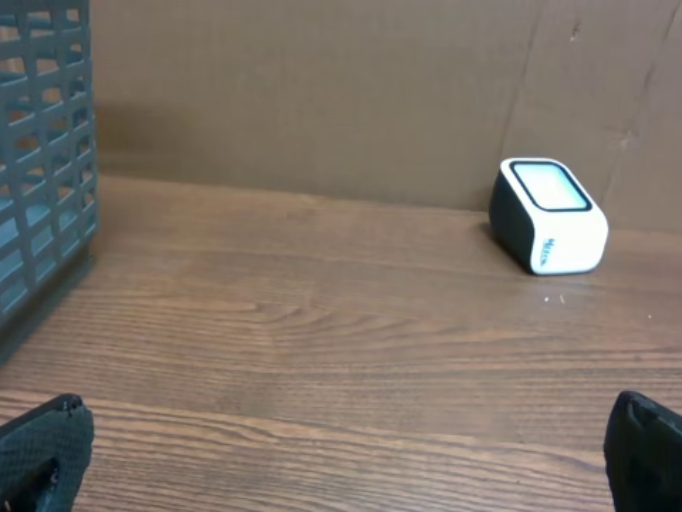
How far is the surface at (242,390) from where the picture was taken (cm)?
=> Approximately 31.5 cm.
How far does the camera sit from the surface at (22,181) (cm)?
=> Looks like 28.7 cm.
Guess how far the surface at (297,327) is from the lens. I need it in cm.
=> 37.9 cm or so.
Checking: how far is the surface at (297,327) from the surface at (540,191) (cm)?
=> Just about 30.3 cm.
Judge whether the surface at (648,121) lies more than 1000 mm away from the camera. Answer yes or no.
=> No
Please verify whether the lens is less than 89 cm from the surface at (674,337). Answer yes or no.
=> Yes
